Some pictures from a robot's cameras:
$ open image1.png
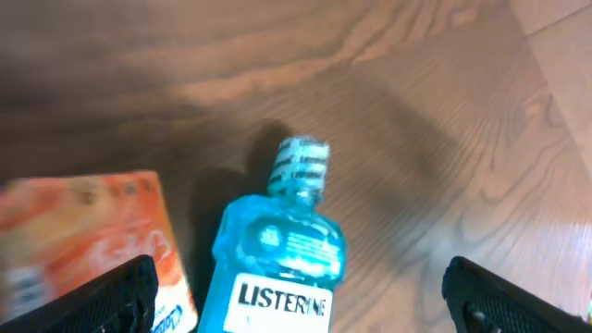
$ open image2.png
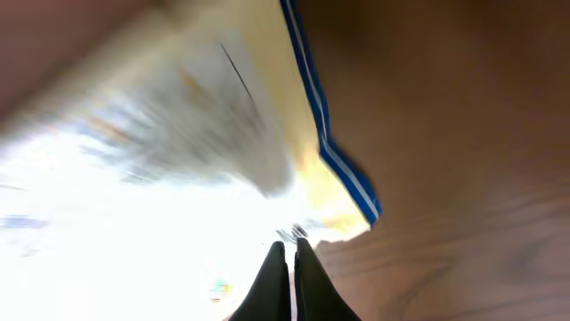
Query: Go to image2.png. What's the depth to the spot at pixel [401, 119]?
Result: 0.159 metres.
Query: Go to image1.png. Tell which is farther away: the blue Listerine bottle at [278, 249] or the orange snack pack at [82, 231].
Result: The blue Listerine bottle sits farther back.
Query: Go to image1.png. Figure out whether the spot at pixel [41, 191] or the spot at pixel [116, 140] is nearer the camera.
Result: The spot at pixel [41, 191] is nearer.
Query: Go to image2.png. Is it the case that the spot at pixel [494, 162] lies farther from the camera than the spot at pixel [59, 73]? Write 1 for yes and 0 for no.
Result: 1
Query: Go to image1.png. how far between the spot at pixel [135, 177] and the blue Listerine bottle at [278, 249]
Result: My estimate is 0.069 metres.
